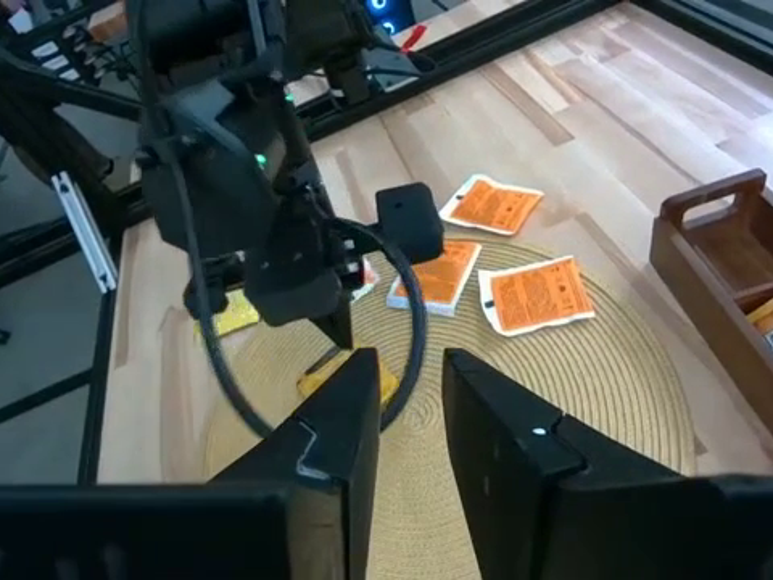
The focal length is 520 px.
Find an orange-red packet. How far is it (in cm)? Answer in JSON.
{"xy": [537, 298], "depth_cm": 42.0}
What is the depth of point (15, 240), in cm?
74.7
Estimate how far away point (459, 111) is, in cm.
62.5
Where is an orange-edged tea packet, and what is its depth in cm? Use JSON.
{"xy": [443, 274], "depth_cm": 46.8}
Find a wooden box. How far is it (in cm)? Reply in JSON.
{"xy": [733, 255], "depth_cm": 38.8}
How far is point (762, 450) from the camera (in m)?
0.311
